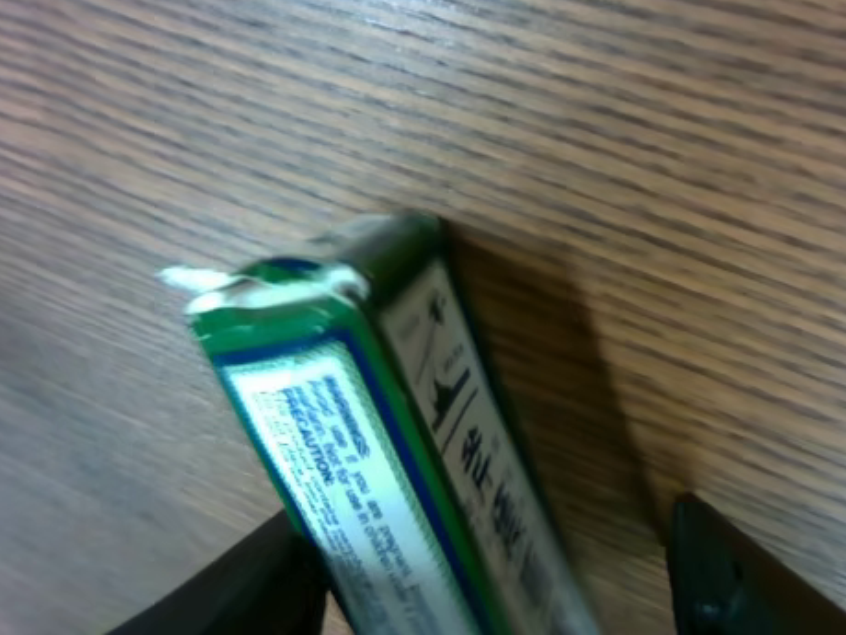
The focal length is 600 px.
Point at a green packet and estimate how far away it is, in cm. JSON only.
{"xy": [333, 330], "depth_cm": 6.2}
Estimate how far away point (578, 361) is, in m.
0.09
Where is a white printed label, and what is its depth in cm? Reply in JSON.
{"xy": [300, 389], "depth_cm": 6.5}
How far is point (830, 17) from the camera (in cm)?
6.3
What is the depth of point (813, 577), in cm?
9.2
